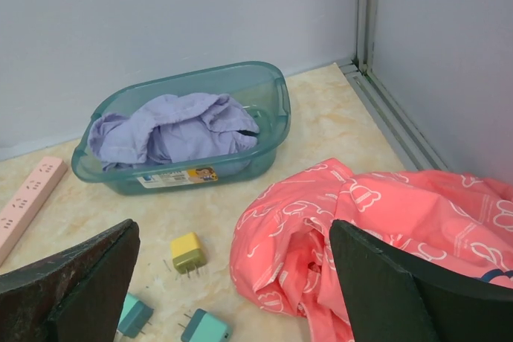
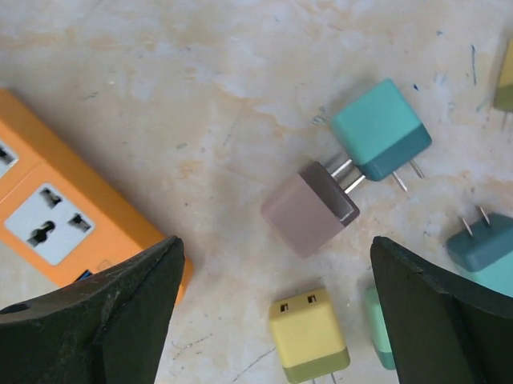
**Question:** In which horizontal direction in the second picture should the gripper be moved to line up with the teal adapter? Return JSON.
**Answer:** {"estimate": "right"}

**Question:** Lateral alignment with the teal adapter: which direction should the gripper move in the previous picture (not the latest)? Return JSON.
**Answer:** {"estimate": "left"}

